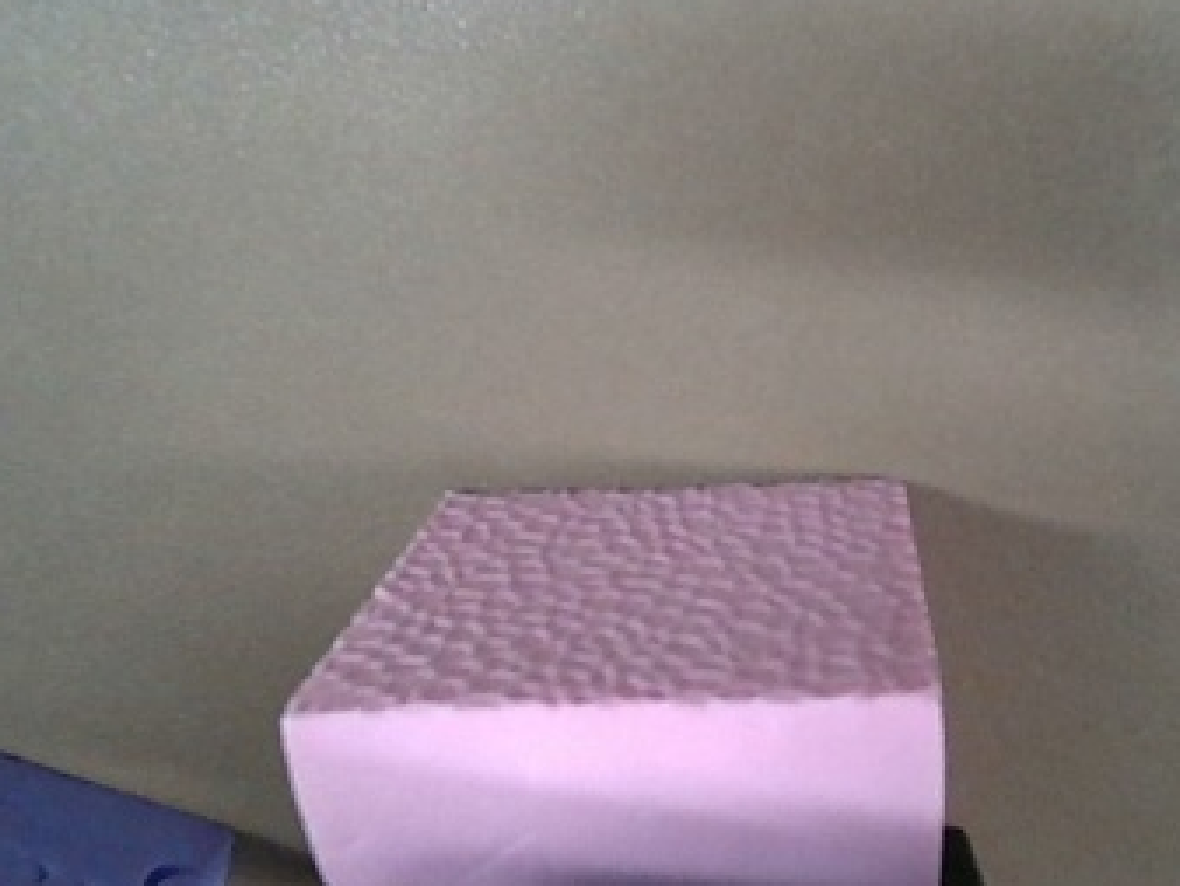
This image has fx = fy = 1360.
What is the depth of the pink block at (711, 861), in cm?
12.7
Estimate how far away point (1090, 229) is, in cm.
16.4
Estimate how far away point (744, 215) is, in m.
0.165
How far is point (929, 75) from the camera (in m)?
0.159
